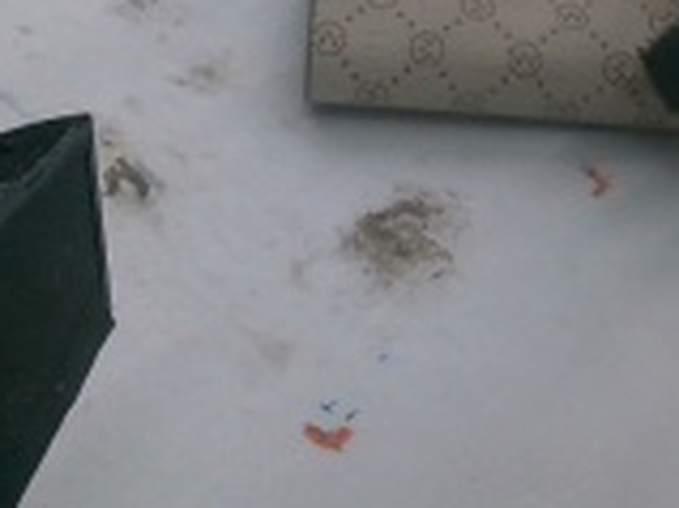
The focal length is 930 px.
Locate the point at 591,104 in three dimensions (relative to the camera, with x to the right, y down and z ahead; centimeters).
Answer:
(6.4, -3.8, 23.1)

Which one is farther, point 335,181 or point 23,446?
point 335,181

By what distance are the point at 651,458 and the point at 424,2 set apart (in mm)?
119

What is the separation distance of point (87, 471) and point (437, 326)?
2.97 inches

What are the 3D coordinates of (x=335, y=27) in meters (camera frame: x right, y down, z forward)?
(-0.001, -0.056, 0.224)

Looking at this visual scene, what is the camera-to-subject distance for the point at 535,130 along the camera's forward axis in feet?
0.80

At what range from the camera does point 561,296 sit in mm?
207

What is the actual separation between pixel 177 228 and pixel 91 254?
0.11m

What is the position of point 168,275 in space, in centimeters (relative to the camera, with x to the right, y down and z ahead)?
(-3.7, 0.4, 20.4)

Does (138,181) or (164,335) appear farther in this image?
(138,181)

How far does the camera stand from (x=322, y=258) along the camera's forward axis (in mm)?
210

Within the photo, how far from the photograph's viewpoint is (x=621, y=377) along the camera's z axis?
195 millimetres

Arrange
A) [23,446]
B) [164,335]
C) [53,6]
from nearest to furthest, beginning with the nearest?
[23,446]
[164,335]
[53,6]

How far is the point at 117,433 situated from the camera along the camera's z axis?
7.06 inches

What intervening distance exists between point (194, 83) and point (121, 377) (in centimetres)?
9.2

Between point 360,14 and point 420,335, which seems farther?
point 360,14

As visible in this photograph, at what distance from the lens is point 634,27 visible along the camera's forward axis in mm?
228

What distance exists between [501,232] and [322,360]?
5.6 centimetres

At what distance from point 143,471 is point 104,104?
0.10 meters

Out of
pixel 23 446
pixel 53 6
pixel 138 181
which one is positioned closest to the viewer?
pixel 23 446

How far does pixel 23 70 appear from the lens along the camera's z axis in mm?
245

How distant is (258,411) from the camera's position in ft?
0.60

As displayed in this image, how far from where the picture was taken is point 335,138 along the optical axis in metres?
0.24
